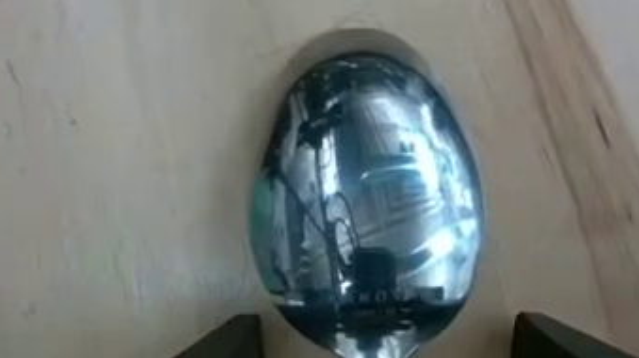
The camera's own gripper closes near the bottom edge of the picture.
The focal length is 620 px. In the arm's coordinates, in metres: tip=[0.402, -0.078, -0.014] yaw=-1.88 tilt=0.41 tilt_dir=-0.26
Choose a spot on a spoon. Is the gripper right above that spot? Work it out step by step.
Spoon: pixel (370, 238)
Where the gripper would land: (401, 351)
Error right in the image ≈ -0.006 m
Error up in the image ≈ 0.019 m
Image right, in the arm's axes = (cos(yaw), sin(yaw)) = (cos(-1.88), sin(-1.88)) = (-0.304, -0.953)
Image up, in the arm's axes = (-sin(yaw), cos(yaw)) = (0.953, -0.304)
Move = error right · image right + error up · image up = -0.006 · (-0.304, -0.953) + 0.019 · (0.953, -0.304) = (0.020, 0.000) m
Target = tip + move = (0.402, -0.078) + (0.020, 0.000) = (0.422, -0.078) m
Length of the move = √(0.020² + 0.000²) = 0.02000 m
Lined up (within 0.02 m)? 0.02000 ≥ 0.02, so no
